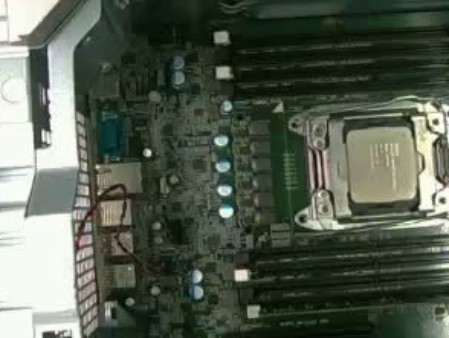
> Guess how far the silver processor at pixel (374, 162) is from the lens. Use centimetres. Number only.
35.2
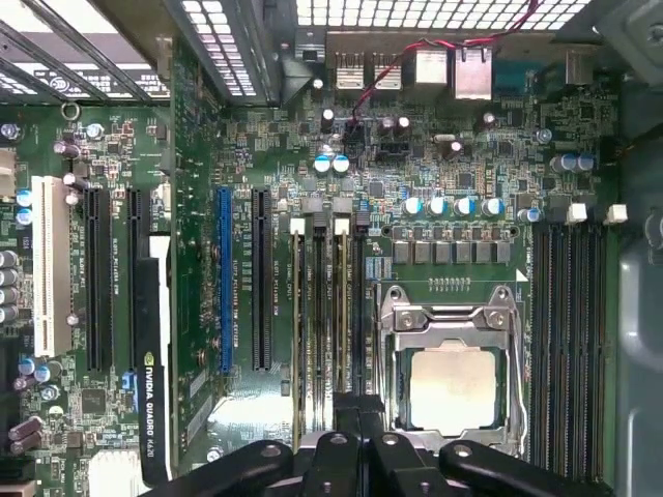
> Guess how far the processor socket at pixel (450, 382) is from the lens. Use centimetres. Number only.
20.5
